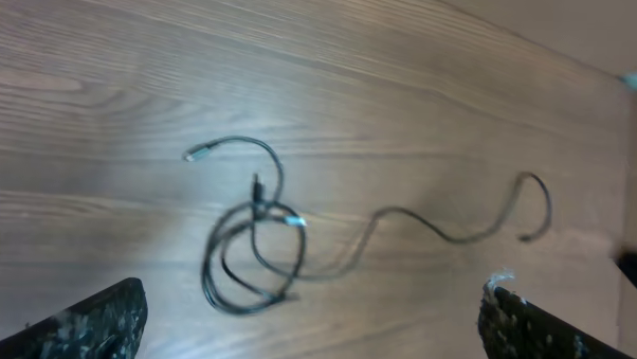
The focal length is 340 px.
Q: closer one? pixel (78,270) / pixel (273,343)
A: pixel (78,270)
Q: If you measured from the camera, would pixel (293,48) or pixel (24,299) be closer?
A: pixel (24,299)
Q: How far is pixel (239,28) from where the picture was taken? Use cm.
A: 44.2 centimetres
